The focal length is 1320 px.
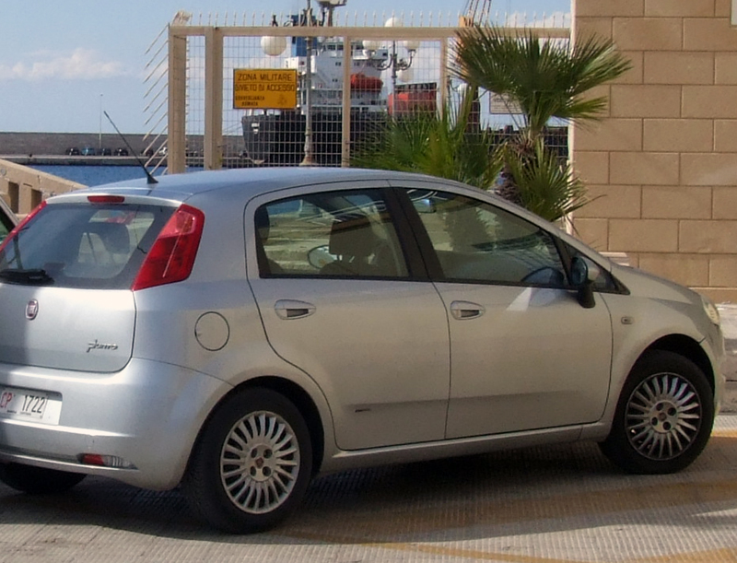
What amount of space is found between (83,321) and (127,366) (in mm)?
310

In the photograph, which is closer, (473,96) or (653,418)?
(653,418)

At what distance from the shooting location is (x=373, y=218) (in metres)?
6.39

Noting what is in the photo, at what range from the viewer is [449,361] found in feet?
20.9

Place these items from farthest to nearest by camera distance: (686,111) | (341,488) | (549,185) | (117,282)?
(686,111) → (549,185) → (341,488) → (117,282)

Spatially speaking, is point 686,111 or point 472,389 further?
point 686,111

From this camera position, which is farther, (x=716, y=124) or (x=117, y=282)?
(x=716, y=124)

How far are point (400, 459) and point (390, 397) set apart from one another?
0.33m

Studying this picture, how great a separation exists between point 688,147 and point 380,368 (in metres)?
8.11

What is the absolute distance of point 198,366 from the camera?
557 centimetres

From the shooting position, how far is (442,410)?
6396 millimetres

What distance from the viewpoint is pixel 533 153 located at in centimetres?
1007

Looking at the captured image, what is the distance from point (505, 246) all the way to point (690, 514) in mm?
1600

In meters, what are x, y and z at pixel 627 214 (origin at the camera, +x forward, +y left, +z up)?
(13.46, -2.62, 0.68)

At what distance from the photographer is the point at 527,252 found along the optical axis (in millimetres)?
6866

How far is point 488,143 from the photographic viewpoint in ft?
32.6

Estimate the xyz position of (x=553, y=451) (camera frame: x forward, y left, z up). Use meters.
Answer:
(7.98, -1.11, -1.02)

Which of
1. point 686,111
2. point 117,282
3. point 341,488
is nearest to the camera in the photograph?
point 117,282

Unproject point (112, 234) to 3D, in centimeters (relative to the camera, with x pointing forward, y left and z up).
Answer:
(589, 114, 21)

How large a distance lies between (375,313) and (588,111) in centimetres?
450

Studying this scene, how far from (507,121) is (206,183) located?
15.0 feet

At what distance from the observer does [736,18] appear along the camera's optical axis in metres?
13.3

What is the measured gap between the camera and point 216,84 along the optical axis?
572 inches
